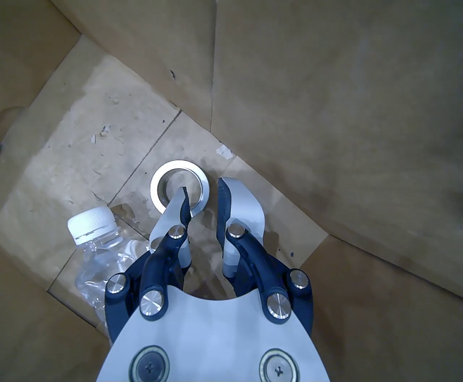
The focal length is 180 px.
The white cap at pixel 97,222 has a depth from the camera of 0.13 m.
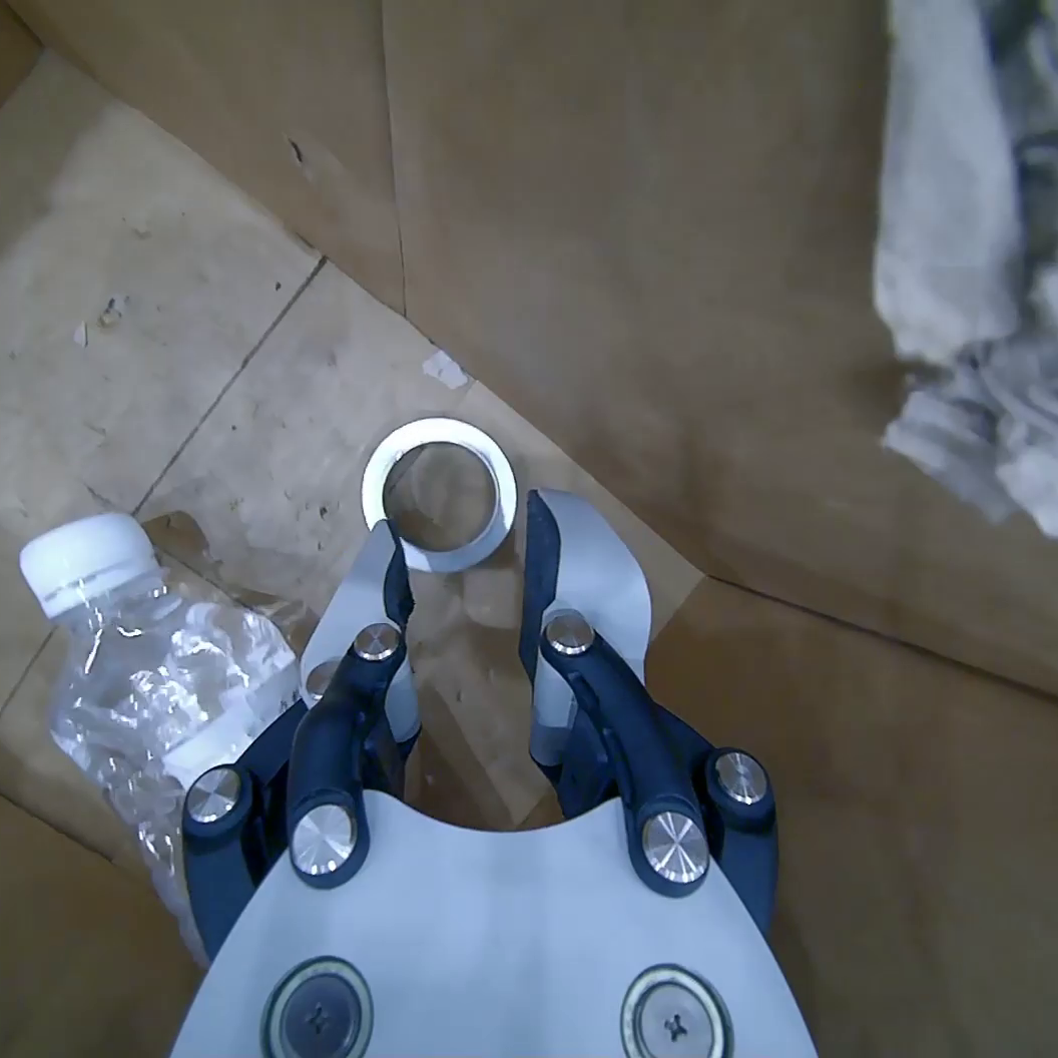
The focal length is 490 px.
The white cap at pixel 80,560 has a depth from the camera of 0.12 m.
